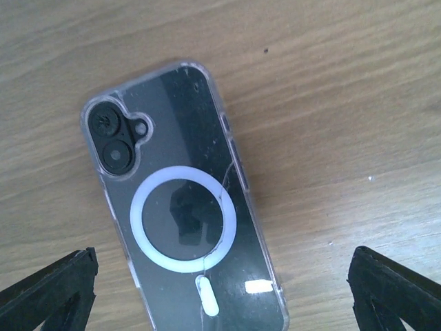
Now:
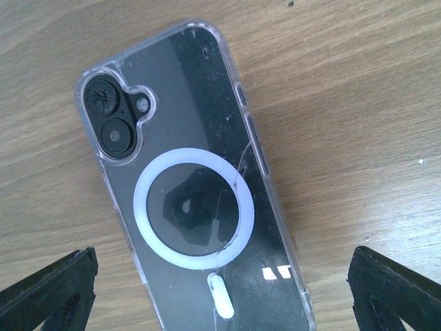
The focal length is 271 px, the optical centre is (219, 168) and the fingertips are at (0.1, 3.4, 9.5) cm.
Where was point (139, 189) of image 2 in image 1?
[136, 202]
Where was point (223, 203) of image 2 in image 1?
[210, 214]
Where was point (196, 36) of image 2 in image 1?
[188, 73]
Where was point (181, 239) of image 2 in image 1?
[172, 245]
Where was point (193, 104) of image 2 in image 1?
[185, 129]
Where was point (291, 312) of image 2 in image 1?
[268, 308]
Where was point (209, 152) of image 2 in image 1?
[198, 169]
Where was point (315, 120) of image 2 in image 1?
[286, 144]
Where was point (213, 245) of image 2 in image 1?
[201, 250]
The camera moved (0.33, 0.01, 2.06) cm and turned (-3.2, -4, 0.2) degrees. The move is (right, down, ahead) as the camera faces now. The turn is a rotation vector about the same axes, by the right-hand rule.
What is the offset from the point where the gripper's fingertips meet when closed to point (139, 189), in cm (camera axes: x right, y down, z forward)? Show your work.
Match in image 1: (136, 202)
Lens distortion: small
With the camera's turn undone = (136, 202) rotated by (3.2, 4, -0.2) degrees = (157, 186)
Shift in x = 157 − 139 = 18 px
Pixels from centre = 157 − 219 = -62 px
Depth = (focal length × move right − pixels from centre × move ahead) / shift = (271 × 0.33 − (-62) × 2.06) / 18 = (89.43 − (-127.72)) / 18 = 217.15 / 18 = 12.1 cm
Right of the camera = (x − centre x) × depth / focal length = (139 − 219) × 12.1 / 271 = -3.6 cm
Down from the camera = (y − centre y) × depth / focal length = (189 − 168) × 12.1 / 271 = 0.9 cm
From the fingertips = (right, down, depth) − fingertips = (-3.6, 0.9, 12.1) − (0.1, 3.4, 9.5) = (-3.7, -2.5, 2.6) cm
Between the fingers? no
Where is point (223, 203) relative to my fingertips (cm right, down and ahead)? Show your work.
Match in image 1: (210, 214)
Lens distortion: small
With the camera's turn undone = (210, 214) rotated by (3.2, 4, -0.2) degrees = (229, 199)
Shift in x = 229 − 223 = 6 px, too small to triangulate
Depth by eye ≈ 11.8 cm
Right of the camera = (x − centre x) × depth / focal length = (223 − 219) × 11.8 / 271 = 0.2 cm
Down from the camera = (y − centre y) × depth / focal length = (203 − 168) × 11.8 / 271 = 1.5 cm
From the fingertips = (right, down, depth) − fingertips = (0.2, 1.5, 11.8) − (0.1, 3.4, 9.5) = (0.1, -1.9, 2.3) cm
Between the fingers? no
